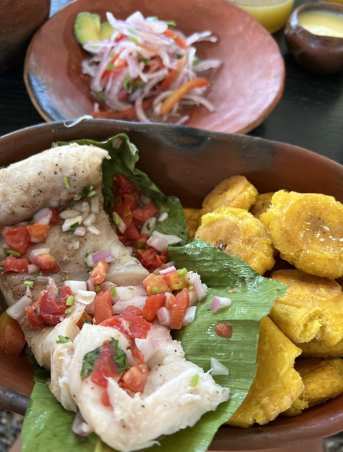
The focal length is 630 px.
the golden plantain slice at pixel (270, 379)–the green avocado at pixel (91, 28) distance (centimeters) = 45.7
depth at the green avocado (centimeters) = 68.9
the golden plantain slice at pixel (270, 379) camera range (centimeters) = 39.1
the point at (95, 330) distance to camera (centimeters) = 37.1
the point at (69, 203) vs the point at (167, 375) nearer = point at (167, 375)
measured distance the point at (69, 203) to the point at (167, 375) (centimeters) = 15.3
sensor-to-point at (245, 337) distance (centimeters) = 39.0
